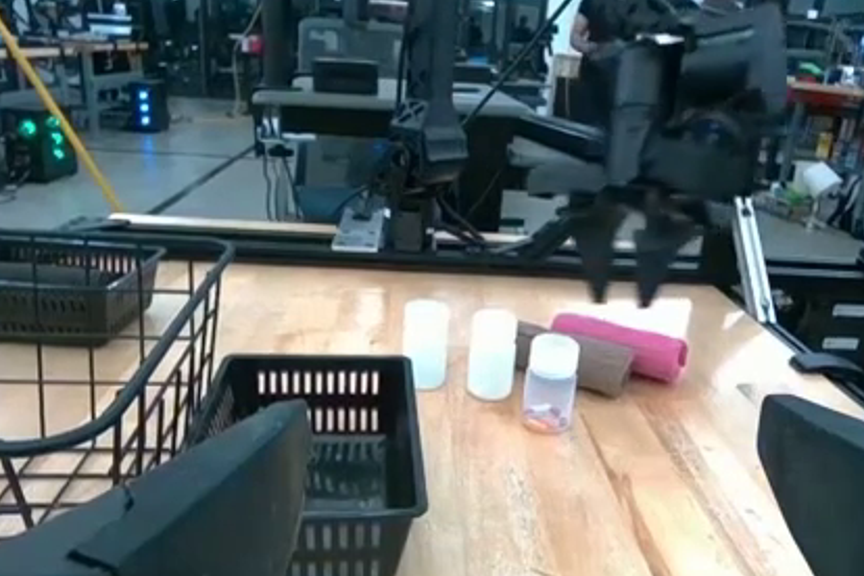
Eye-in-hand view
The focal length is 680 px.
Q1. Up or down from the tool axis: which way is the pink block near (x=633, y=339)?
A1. Shift down.

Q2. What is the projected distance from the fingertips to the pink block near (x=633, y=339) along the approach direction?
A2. 15.7 inches in the pointing direction.

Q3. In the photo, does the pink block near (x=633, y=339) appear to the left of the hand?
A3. No

